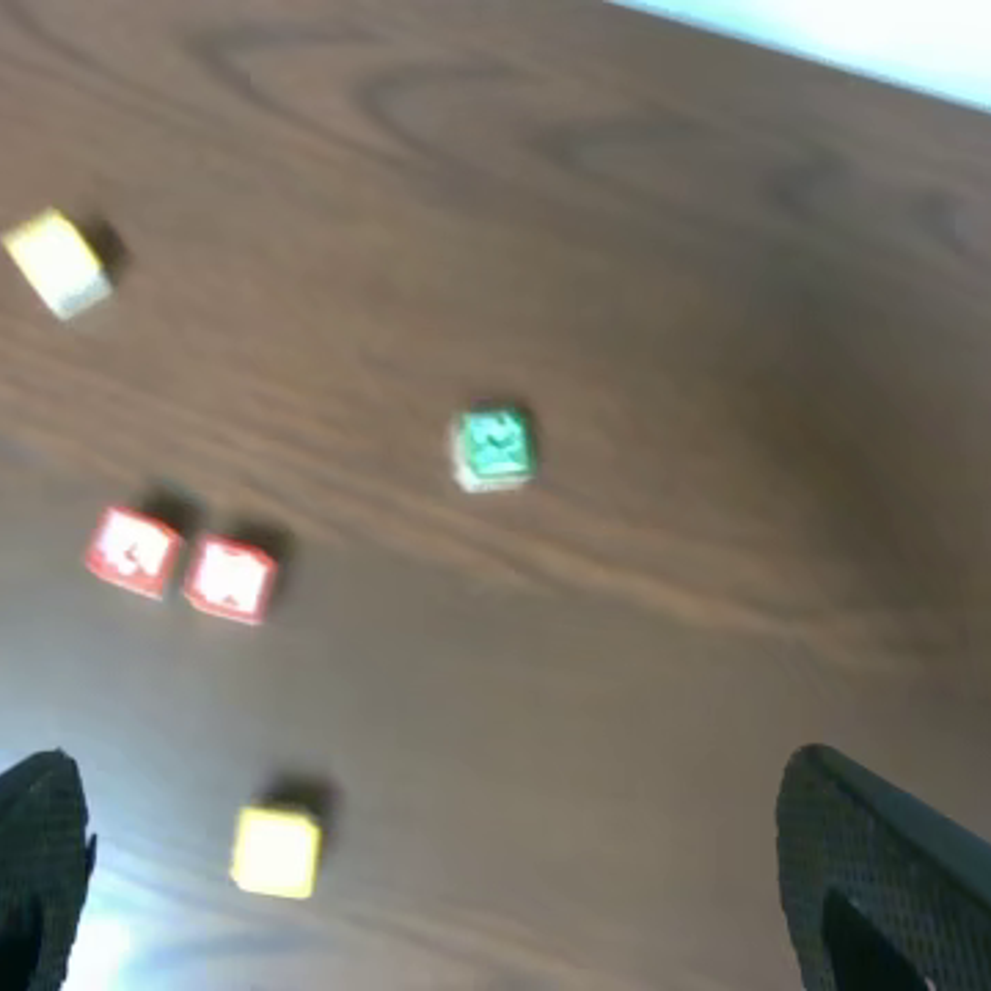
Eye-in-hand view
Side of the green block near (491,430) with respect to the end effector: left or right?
right
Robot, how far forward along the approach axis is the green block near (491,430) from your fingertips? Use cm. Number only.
33.1
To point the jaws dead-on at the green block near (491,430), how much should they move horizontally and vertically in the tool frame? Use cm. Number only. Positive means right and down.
[3.3, 8.1]
